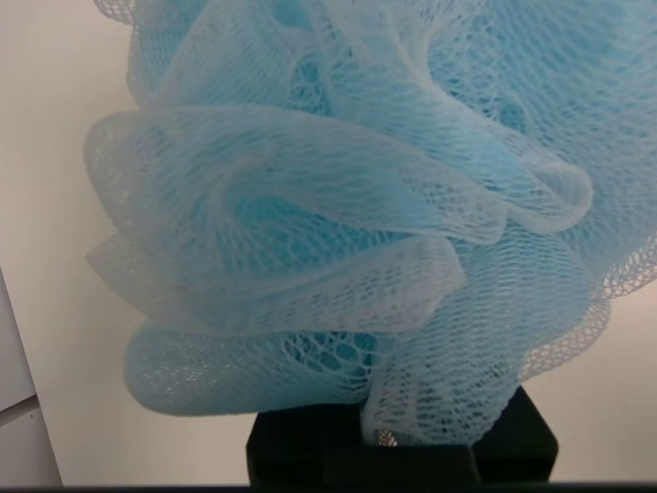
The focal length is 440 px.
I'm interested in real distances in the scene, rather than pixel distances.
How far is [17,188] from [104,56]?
0.397 feet

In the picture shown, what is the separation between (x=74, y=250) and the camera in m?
0.328

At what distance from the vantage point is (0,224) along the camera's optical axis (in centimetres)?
34.0

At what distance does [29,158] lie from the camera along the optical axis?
13.06 inches

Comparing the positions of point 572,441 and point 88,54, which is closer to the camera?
point 572,441

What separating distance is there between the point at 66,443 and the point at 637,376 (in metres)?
0.402

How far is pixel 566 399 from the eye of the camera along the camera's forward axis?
26.6 cm

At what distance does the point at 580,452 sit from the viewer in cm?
26.6

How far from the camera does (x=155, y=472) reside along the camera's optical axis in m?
0.326

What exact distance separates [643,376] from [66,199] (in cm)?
40.3

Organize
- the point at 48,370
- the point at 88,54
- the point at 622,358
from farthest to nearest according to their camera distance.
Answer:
the point at 48,370 > the point at 88,54 > the point at 622,358

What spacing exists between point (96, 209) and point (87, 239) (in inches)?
0.92

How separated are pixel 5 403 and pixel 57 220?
5.42 inches

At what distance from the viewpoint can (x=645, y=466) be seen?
259 millimetres

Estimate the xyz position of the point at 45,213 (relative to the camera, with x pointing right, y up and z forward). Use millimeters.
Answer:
(-212, 25, 332)

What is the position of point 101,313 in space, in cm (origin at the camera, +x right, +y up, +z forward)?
(-16.8, -4.9, 32.7)

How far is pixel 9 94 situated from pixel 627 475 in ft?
1.627

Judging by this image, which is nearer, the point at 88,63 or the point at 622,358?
the point at 622,358

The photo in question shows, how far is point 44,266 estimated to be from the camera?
1.097 feet

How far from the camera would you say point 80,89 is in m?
0.320

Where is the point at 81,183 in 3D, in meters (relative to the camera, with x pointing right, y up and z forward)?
(-0.182, 0.046, 0.325)

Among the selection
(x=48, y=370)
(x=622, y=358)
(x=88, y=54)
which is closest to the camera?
(x=622, y=358)
